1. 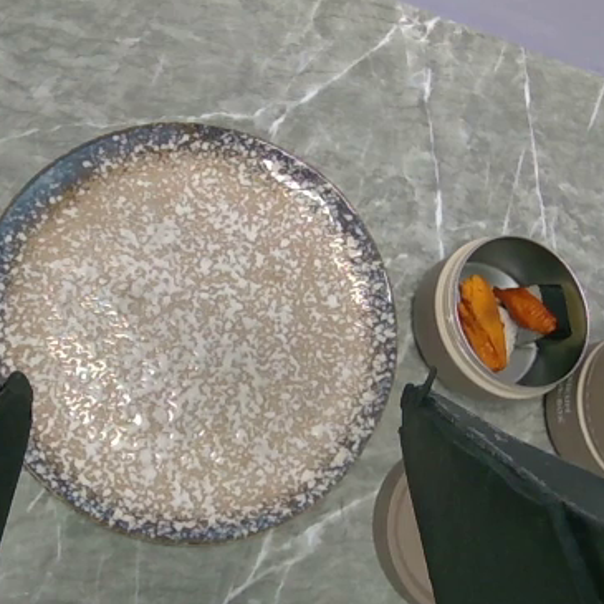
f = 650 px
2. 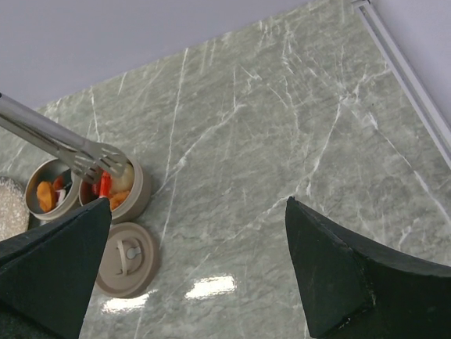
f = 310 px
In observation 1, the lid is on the right.
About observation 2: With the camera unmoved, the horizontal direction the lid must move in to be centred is right.
